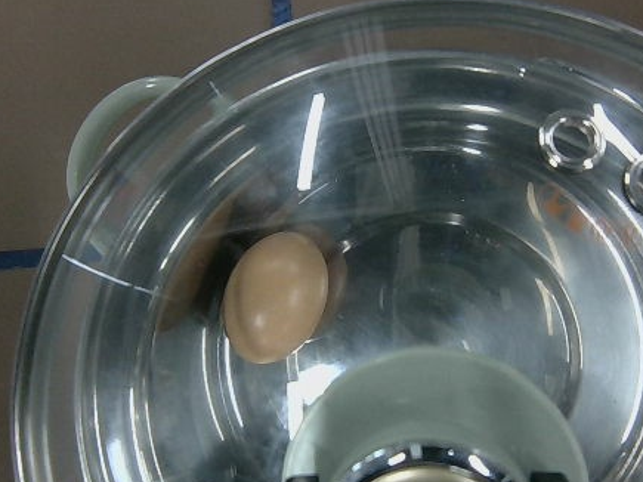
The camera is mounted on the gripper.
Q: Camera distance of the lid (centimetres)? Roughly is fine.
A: 22
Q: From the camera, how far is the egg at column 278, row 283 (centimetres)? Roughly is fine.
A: 28
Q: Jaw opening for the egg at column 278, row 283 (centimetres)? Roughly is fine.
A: 5
